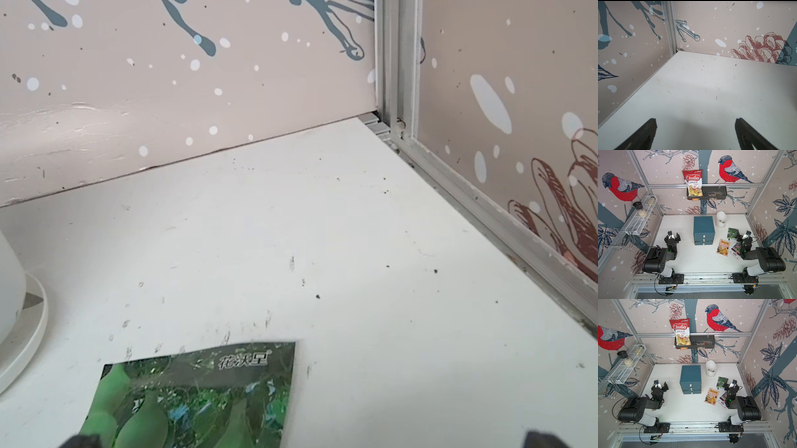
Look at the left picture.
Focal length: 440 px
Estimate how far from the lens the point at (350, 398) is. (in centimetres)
It's about 23.9 cm away.
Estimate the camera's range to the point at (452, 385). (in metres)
Approximately 0.241 m.
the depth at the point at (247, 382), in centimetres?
About 25.0 cm from the camera.
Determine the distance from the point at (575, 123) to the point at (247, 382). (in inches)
That's roughly 11.6 in.
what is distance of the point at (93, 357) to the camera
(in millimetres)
I'd say 273 mm.
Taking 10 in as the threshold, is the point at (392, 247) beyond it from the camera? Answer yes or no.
Yes
